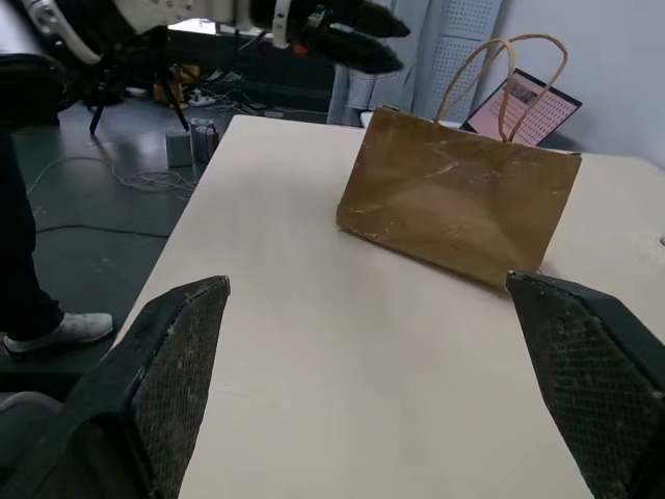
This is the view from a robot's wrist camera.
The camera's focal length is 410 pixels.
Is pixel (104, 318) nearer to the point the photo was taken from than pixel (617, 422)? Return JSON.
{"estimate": false}
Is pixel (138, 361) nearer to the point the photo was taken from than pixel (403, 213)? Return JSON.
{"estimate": true}
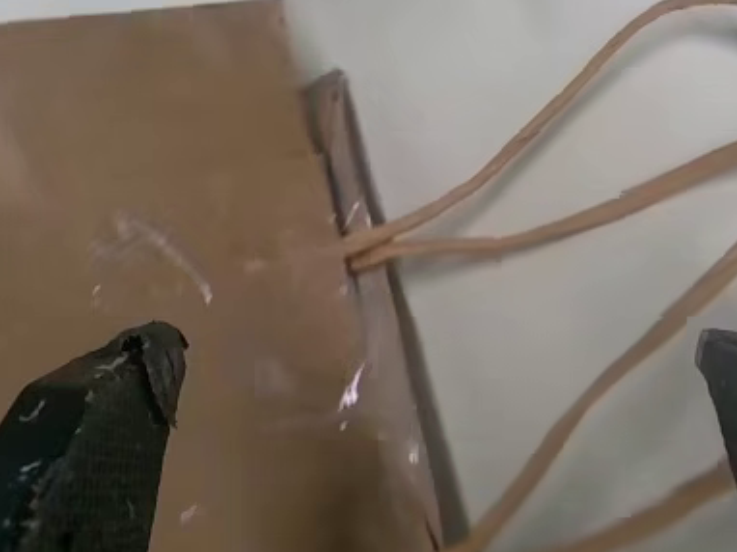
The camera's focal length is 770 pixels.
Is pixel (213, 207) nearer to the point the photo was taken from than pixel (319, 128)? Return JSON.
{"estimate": true}
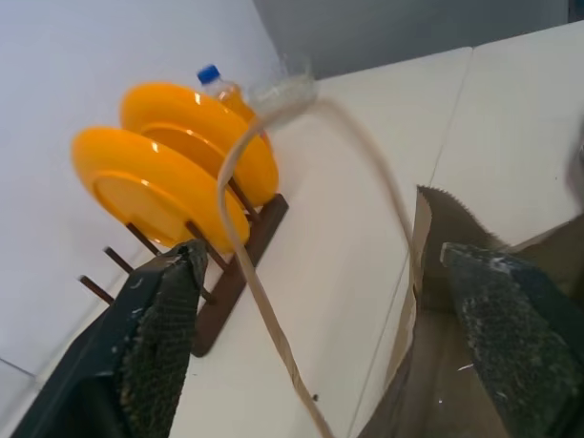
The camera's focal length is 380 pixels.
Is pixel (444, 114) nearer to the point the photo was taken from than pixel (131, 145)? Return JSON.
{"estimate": false}
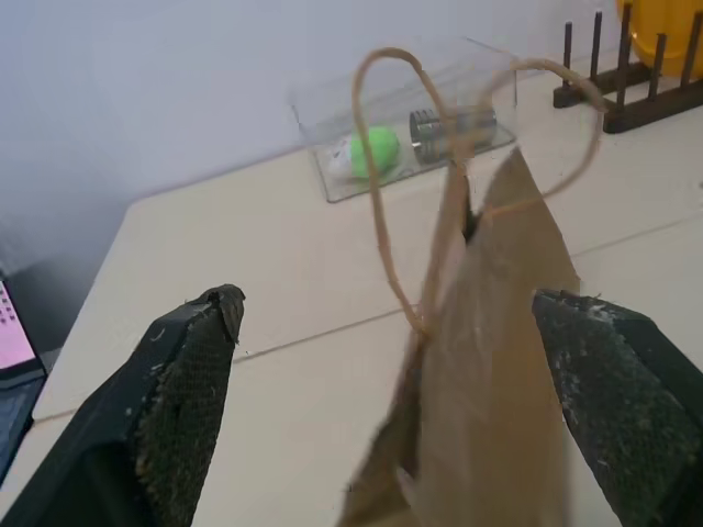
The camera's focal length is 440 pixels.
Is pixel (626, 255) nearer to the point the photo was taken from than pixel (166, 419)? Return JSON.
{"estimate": false}
